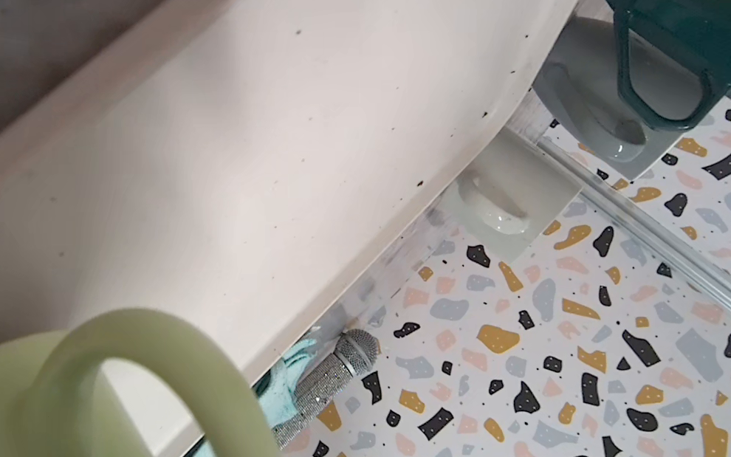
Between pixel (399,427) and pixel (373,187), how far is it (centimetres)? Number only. 61.3
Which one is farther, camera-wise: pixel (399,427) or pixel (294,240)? pixel (399,427)
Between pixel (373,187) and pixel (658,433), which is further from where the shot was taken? pixel (658,433)
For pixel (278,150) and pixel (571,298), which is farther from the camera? pixel (571,298)
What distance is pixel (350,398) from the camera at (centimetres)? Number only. 80.7
